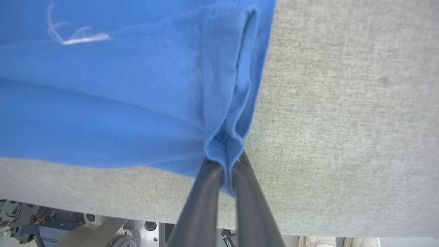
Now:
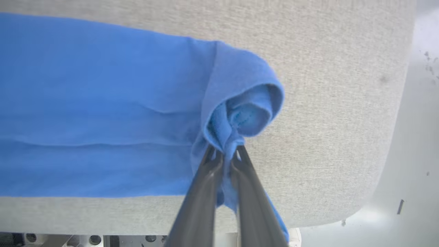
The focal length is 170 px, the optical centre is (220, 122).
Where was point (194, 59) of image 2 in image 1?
out of view
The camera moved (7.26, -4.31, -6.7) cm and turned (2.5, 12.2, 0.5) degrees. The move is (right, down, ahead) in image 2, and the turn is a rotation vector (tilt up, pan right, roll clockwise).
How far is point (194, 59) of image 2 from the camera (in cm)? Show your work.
Same point in image 1: out of view, so can't triangulate
Estimated depth ≈ 14.6 cm
